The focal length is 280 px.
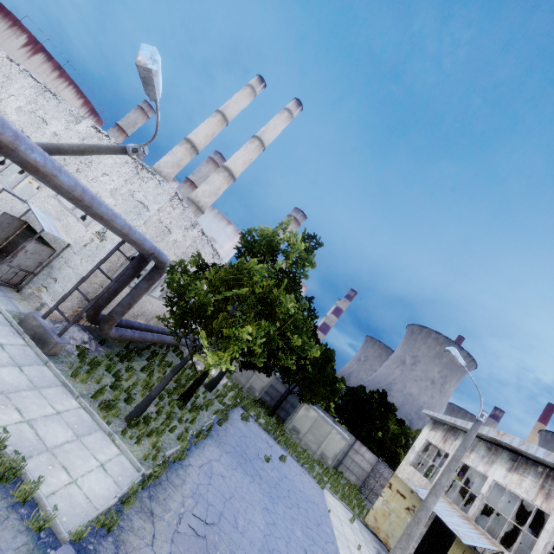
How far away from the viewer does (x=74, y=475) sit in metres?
6.78

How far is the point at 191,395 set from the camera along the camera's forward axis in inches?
574

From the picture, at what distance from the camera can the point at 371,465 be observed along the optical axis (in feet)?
94.3

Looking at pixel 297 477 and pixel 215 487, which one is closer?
pixel 215 487

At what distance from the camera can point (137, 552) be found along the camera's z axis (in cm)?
633

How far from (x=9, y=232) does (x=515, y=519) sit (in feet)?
164

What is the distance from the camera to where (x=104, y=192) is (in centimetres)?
1330

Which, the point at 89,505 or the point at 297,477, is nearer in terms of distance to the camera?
the point at 89,505

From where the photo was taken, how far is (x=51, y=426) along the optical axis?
24.5 feet

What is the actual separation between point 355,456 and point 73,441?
29.2 metres

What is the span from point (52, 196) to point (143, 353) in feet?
31.3

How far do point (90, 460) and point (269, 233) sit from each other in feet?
28.7

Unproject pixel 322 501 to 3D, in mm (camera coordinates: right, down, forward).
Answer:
(2956, 14610, 18016)

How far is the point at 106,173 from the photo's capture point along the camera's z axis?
44.6 ft

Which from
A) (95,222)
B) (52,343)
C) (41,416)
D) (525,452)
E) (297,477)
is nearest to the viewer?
(41,416)

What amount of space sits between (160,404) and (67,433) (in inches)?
202

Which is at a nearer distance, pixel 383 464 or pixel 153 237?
pixel 153 237

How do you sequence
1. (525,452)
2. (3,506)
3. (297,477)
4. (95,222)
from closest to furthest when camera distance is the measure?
(3,506) < (95,222) < (525,452) < (297,477)

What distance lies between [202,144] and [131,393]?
118 feet

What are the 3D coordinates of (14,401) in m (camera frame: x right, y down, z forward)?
(-6.93, 3.28, 7.30)

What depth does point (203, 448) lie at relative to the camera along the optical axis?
12.5 metres

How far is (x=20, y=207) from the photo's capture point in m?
13.2

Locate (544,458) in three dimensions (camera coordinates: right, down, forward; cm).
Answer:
(1348, 912, 1394)
